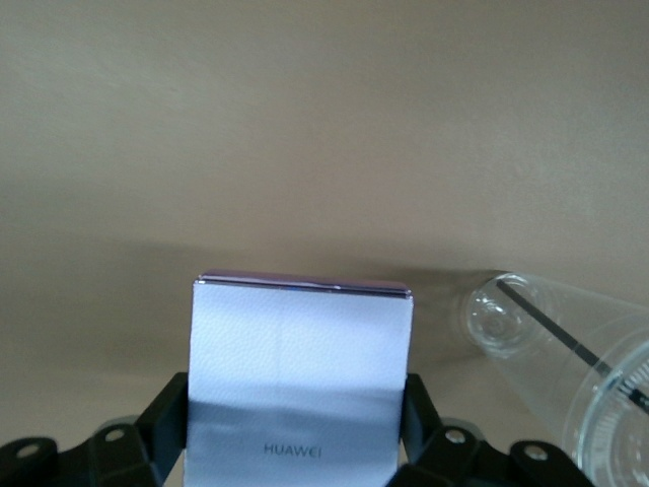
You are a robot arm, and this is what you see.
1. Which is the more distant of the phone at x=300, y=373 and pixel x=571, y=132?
pixel x=571, y=132
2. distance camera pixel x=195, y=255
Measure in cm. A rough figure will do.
26 centimeters
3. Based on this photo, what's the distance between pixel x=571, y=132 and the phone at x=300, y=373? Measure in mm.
255 millimeters
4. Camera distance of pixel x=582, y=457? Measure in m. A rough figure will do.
0.15 meters
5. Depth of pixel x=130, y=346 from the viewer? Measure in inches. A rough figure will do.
11 inches
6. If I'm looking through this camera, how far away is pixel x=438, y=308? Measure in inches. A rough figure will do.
11 inches
